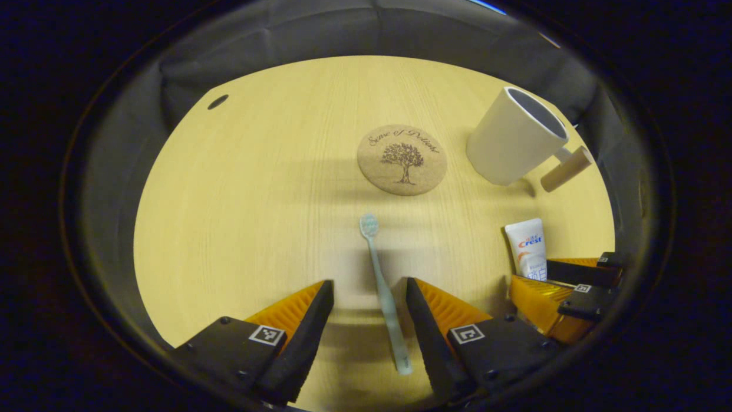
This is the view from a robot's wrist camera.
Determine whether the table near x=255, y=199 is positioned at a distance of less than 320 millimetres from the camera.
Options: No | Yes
Yes

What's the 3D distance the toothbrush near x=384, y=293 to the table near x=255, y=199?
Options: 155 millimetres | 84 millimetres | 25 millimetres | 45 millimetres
155 millimetres

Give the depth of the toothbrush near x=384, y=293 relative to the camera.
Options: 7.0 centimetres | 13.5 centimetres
13.5 centimetres

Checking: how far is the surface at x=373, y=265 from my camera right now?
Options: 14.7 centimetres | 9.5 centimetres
14.7 centimetres

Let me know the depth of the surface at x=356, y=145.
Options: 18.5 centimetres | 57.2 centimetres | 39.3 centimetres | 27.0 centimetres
18.5 centimetres

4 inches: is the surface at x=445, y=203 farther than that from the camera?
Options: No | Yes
Yes

